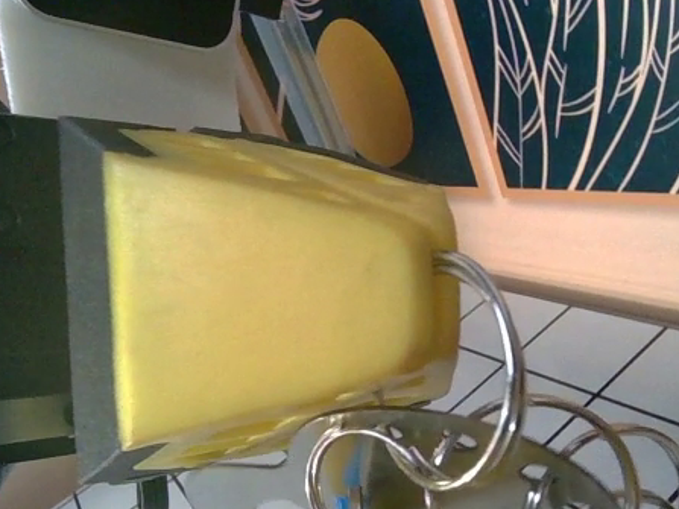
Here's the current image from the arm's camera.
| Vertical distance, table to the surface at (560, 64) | 0.224 m |
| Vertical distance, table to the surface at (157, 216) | 0.333 m |
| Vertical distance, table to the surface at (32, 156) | 0.342 m |
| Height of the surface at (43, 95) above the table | 0.351 m |
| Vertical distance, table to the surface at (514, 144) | 0.158 m |
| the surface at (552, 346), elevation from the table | 0.000 m |
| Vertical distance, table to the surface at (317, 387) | 0.313 m |
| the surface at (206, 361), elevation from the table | 0.319 m |
